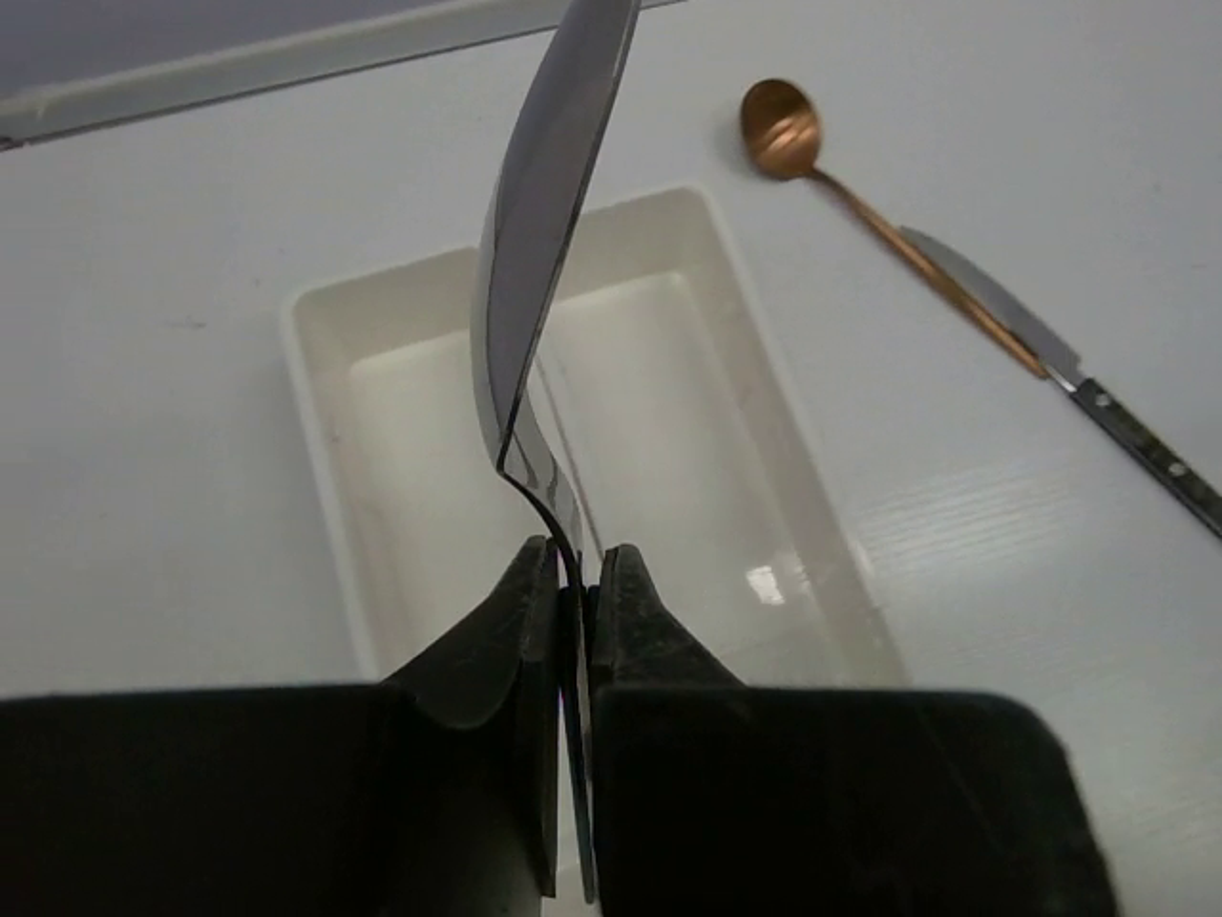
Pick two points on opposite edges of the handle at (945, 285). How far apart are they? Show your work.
True size ≈ 15.7 cm
Endpoints: (817, 169), (1045, 376)
Apparent size = √((1045 − 817)² + (376 − 169)²) = 308 px
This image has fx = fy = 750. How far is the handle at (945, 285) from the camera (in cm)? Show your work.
Distance = focal length × true size / apparent size = 750 × 15.7 / 308 = 38.2 cm
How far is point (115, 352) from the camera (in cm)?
37.2
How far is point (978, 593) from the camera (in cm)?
34.2
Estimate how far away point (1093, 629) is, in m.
0.337
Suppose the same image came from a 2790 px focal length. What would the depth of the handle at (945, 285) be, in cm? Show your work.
Distance = focal length × true size / apparent size = 2790 × 15.7 / 308 = 142.2 cm
